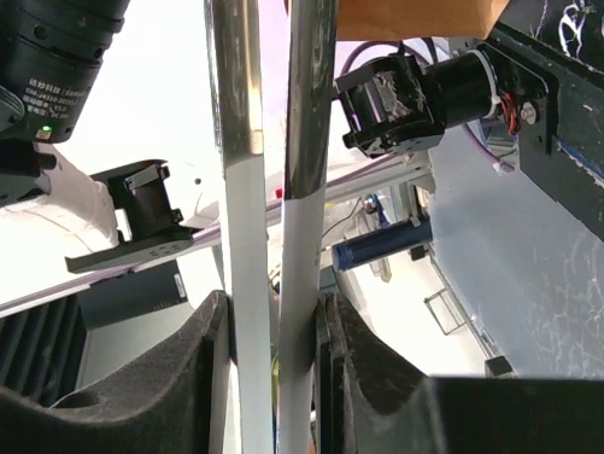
Input: Report the depth value at the surface at (463,64).
(A) 40.8 in (B) 18.6 in (C) 89.4 in (D) 195.7 in
Output: (B)
Input: What depth does the camera see the surface at (379,27) at?
(A) 23.6 in (B) 11.1 in (C) 106.7 in (D) 50.2 in
Output: (B)
Input: More than 10 in between the camera and the surface at (328,298)?
(A) No (B) Yes
Output: (A)
